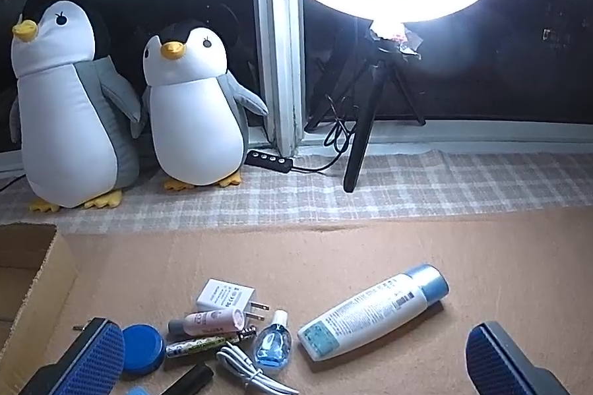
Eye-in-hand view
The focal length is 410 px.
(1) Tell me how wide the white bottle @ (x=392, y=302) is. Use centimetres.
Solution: 4 cm
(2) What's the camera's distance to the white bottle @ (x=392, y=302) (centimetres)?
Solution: 35 cm
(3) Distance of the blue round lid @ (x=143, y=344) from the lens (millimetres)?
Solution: 333 mm
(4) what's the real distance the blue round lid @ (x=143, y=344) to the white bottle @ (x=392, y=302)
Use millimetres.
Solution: 226 mm
